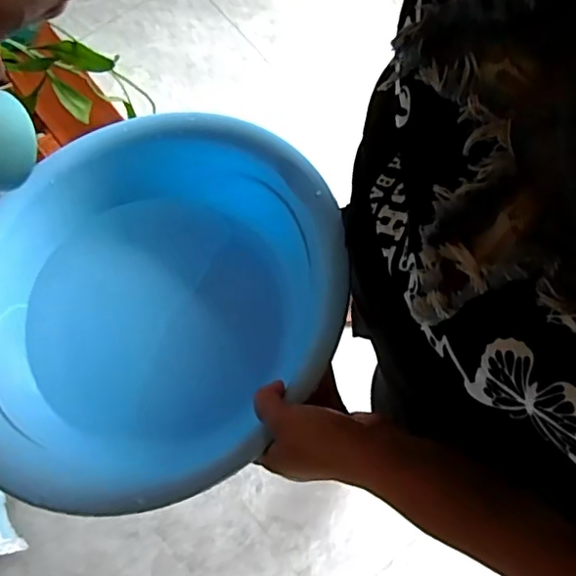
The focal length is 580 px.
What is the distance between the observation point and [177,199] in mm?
630

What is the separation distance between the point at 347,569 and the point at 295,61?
144.4 cm

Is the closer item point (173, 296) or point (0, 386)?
point (0, 386)

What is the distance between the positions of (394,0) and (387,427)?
1805 mm

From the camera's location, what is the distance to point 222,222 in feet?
2.026

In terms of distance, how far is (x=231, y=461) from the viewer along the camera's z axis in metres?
0.443

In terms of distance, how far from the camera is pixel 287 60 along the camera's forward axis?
179.2 cm

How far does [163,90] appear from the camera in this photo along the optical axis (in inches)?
61.29

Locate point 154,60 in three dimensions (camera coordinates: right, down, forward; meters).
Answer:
(-0.394, -0.669, 1.666)

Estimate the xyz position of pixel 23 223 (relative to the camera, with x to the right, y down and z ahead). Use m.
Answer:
(-0.271, -0.066, 0.577)

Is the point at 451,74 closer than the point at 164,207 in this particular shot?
Yes

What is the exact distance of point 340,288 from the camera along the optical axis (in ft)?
1.617

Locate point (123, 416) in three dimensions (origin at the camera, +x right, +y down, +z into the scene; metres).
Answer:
(-0.163, 0.127, 0.565)

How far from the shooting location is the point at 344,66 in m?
1.886

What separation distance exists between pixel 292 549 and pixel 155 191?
99.6 cm

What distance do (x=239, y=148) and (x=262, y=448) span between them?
0.279m

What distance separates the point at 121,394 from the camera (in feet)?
1.900

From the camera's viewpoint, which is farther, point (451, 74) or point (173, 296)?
point (173, 296)

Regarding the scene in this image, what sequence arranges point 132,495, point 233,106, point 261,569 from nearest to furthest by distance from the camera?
1. point 132,495
2. point 261,569
3. point 233,106

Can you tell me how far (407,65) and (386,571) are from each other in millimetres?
1312

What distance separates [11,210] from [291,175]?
282mm

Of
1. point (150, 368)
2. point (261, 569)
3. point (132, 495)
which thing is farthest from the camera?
point (261, 569)

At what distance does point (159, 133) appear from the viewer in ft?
1.872
